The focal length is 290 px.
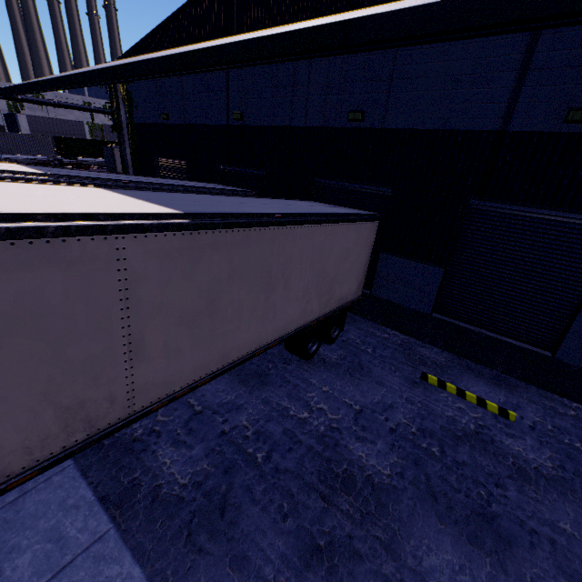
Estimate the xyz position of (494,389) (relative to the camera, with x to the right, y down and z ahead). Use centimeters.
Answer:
(560, 272, 802)

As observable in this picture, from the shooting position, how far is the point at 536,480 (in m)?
5.52

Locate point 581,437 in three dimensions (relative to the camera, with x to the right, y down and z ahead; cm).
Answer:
(670, 339, 671)

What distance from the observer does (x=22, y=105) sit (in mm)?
45406

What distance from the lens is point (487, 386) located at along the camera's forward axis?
8.13 meters

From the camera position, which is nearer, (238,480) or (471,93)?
(238,480)

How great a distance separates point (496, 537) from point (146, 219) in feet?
22.3

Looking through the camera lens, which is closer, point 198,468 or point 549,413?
point 198,468

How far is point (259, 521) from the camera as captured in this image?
4.30 meters

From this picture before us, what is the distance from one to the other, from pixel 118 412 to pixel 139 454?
5.89 ft

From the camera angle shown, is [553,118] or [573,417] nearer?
[553,118]

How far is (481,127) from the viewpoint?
22.8 ft

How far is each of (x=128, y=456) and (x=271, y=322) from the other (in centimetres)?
339

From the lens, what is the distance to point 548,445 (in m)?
6.38

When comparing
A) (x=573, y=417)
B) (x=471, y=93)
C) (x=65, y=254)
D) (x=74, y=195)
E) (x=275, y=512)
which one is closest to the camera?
(x=65, y=254)

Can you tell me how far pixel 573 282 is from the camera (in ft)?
22.6

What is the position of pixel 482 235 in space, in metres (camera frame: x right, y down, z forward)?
(5.09, -1.46, 7.74)

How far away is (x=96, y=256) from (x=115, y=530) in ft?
11.0

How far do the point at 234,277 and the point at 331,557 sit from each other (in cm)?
421

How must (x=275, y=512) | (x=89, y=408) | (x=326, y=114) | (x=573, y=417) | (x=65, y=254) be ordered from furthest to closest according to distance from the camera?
(x=326, y=114)
(x=573, y=417)
(x=275, y=512)
(x=89, y=408)
(x=65, y=254)

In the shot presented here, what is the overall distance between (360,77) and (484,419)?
31.3ft

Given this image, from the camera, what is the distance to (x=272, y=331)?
242 inches

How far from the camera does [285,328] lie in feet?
21.5
